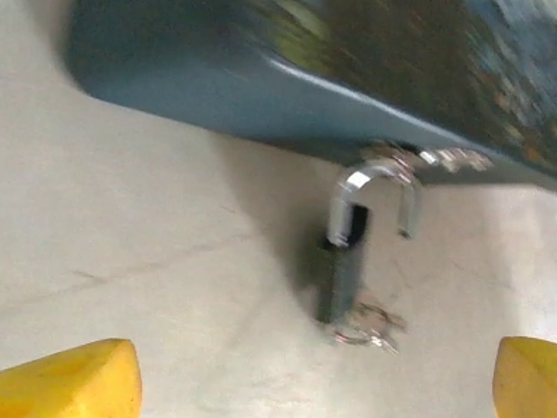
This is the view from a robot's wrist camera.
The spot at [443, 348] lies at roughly 25.5 centimetres from the camera.
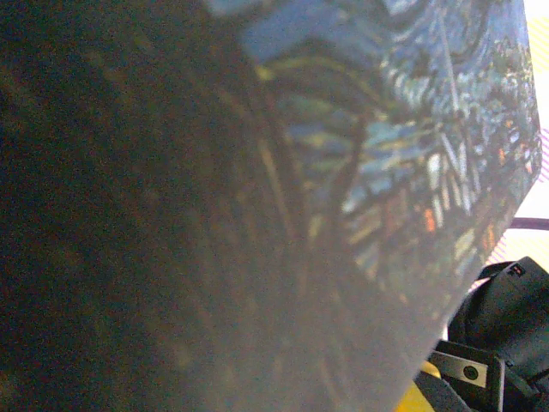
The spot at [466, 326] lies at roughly 20.6 centimetres from the camera.
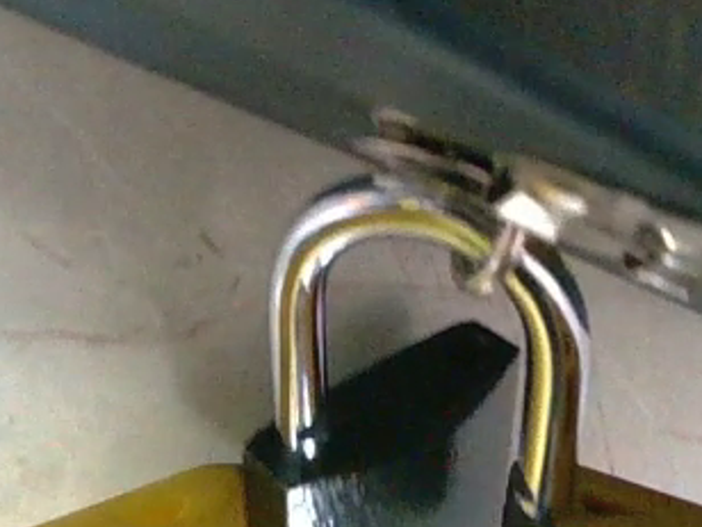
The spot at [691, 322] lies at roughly 12.6 centimetres from the camera.
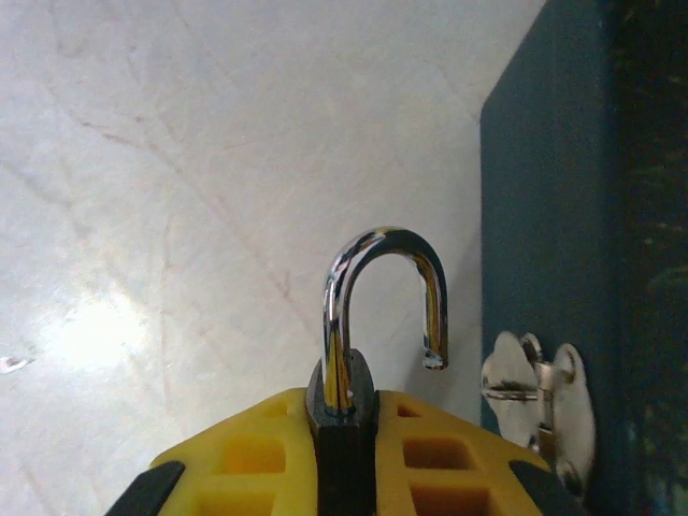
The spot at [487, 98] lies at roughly 12.6 centimetres from the camera.
